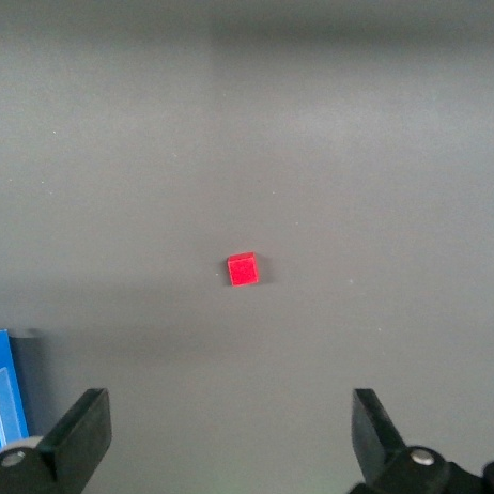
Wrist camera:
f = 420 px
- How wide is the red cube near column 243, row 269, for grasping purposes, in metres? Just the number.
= 0.039
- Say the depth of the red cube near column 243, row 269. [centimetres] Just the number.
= 56.1
